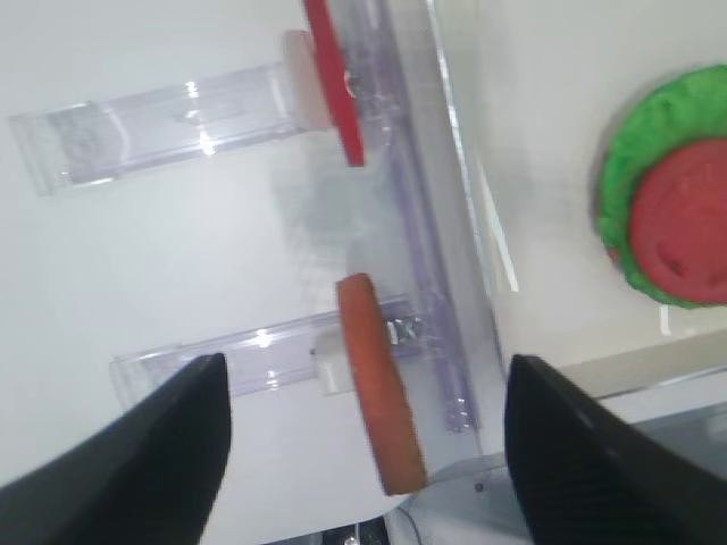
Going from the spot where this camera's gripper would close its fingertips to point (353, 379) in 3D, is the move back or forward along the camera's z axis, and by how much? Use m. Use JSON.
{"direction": "forward", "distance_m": 0.091}

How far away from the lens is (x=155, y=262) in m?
0.285

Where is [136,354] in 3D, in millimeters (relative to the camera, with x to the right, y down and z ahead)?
(-120, 57, 295)

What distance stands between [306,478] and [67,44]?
254 mm

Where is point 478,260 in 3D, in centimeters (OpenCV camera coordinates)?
(6.0, 0.7, 29.5)

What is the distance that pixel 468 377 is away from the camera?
310 mm

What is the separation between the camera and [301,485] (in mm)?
317

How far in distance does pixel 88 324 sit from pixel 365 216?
15.4 centimetres

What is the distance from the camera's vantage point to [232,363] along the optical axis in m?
0.300

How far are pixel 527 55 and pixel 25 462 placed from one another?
339mm

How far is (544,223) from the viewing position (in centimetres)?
29.5

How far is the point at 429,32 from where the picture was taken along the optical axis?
269mm

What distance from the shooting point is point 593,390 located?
0.990ft

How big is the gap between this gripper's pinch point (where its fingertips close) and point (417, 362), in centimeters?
19.2

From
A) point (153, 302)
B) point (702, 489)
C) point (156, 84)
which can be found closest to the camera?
point (702, 489)

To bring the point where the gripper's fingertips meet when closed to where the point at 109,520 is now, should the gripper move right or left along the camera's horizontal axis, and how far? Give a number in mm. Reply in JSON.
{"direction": "left", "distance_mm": 32}

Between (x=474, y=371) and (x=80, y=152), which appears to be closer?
(x=80, y=152)

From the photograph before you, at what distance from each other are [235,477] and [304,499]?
4.1cm

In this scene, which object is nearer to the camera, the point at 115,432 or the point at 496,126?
the point at 115,432

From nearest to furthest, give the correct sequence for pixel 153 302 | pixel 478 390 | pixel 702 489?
pixel 702 489
pixel 153 302
pixel 478 390

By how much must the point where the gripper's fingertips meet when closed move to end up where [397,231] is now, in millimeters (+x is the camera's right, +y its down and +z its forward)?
(16, -36, 169)

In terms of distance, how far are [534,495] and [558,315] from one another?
0.217 m

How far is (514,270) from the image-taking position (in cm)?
29.9

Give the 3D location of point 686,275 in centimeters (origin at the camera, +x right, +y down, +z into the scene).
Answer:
(15.7, 1.4, 27.4)

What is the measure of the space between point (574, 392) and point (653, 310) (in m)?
0.245

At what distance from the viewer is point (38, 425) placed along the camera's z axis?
0.300 metres

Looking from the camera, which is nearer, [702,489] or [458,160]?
[702,489]
